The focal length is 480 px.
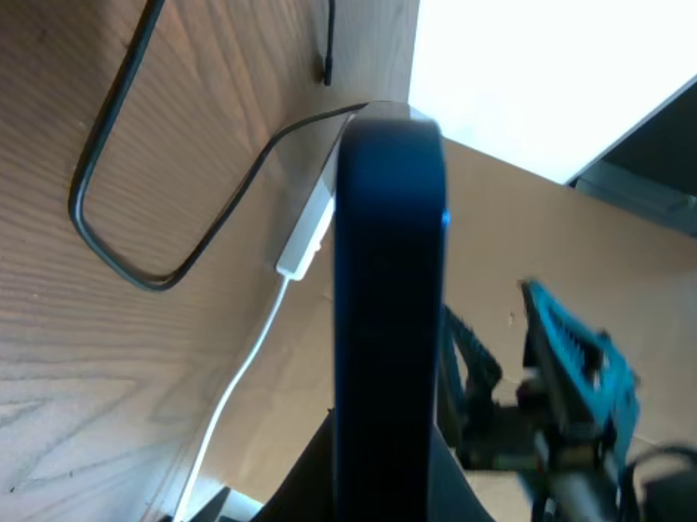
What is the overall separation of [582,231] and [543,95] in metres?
0.34

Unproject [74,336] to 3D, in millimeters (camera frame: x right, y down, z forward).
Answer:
(-139, 39, 255)

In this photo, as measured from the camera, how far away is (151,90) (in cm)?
22.4

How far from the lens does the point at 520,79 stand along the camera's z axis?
71.3cm

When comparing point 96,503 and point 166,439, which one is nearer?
point 96,503

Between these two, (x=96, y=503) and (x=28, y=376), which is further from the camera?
(x=96, y=503)

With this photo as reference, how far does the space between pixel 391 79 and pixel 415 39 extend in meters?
0.09

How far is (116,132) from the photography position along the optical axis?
21.5 cm

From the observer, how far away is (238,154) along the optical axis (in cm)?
34.1

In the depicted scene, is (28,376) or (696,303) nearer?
(28,376)

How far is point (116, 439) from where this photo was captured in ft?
1.18

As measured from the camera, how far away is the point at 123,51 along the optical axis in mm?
197

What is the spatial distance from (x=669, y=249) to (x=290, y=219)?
0.81m

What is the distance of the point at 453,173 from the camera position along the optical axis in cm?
100.9

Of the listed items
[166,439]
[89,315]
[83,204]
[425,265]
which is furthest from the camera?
[166,439]

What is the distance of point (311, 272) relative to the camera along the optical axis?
2.538 ft

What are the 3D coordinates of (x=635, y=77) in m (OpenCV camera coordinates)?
(0.380, -0.243, 0.605)

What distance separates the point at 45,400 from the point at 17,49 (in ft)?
0.58

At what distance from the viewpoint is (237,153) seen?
0.34 m

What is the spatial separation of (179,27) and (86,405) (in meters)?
0.22

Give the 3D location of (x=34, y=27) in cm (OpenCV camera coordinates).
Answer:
(-9.9, -7.4, 15.9)

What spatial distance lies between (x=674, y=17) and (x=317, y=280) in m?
0.63

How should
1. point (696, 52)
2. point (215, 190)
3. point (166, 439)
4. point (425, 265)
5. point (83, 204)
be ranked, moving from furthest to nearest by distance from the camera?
1. point (696, 52)
2. point (166, 439)
3. point (215, 190)
4. point (83, 204)
5. point (425, 265)
